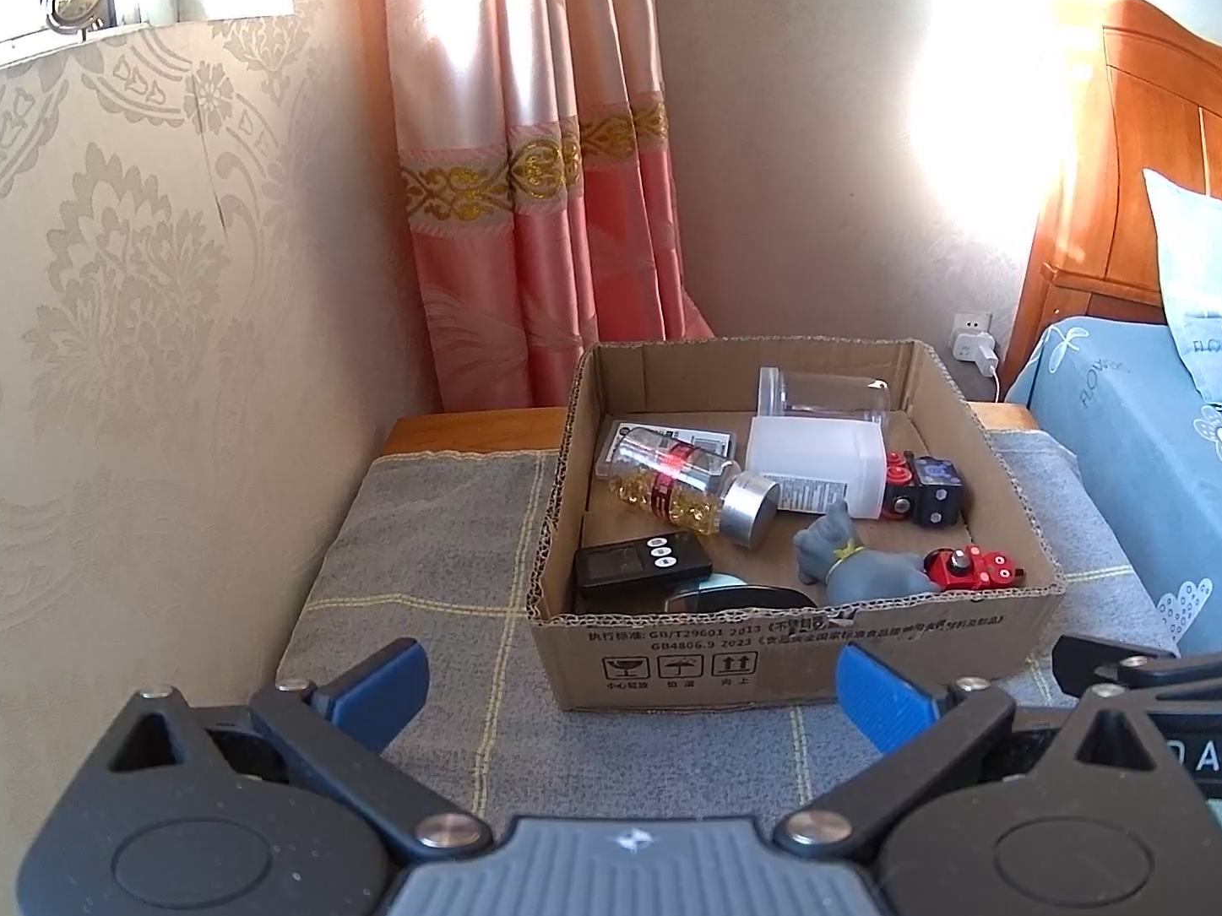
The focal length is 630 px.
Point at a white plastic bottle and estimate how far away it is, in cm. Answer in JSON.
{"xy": [825, 460], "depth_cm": 35.0}
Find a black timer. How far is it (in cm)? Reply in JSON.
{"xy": [661, 560], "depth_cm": 32.3}
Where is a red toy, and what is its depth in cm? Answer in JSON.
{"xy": [966, 567], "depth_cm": 27.2}
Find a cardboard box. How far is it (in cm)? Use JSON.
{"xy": [731, 658], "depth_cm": 26.7}
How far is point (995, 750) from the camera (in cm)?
8.0
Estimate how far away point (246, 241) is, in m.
0.307
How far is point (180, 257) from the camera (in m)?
0.250
